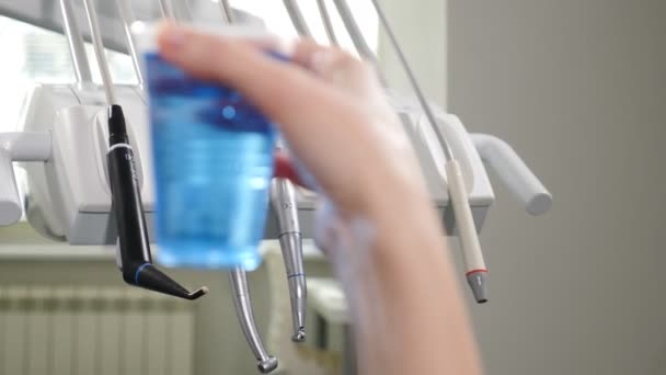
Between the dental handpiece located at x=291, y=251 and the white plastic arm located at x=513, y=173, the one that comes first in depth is the dental handpiece.
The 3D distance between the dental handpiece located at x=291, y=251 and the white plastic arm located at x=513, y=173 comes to 24.1 centimeters.
